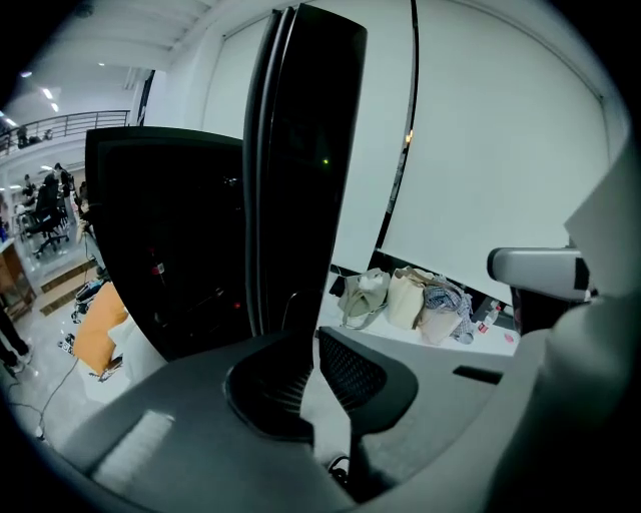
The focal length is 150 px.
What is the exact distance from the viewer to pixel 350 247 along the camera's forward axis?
887 millimetres

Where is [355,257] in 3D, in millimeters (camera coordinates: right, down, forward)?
(222, 25, 894)

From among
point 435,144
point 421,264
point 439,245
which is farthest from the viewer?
point 421,264

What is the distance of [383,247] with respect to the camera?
89.9cm

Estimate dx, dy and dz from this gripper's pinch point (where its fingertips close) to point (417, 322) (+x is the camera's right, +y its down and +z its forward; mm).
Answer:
(510, 310, 559)

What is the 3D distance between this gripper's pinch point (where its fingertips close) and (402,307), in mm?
736

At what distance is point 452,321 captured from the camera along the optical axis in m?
0.505

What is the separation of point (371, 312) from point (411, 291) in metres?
0.225

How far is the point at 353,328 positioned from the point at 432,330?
1.336ft

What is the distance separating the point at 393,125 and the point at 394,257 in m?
0.730

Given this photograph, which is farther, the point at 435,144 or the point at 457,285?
the point at 457,285

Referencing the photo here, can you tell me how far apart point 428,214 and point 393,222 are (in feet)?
0.650

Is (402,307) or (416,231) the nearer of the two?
(402,307)

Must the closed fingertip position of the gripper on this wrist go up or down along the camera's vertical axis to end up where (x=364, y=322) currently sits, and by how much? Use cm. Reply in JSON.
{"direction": "down", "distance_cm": 31.3}

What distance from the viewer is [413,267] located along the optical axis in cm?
84.2

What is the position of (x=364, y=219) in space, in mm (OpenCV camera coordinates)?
(251, -180, 796)

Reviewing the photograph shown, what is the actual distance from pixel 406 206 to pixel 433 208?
14.5cm

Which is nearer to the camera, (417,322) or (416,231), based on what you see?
(417,322)

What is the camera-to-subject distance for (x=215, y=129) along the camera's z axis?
941mm

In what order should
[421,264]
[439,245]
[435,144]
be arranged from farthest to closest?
[421,264], [439,245], [435,144]

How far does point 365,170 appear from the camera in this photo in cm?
70.3

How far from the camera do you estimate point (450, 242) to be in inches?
26.56

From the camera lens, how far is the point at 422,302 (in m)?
0.645

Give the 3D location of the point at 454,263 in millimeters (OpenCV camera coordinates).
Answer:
(779, 59, 694)

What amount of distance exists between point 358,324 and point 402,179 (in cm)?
80.2

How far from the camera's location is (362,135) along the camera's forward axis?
641 millimetres
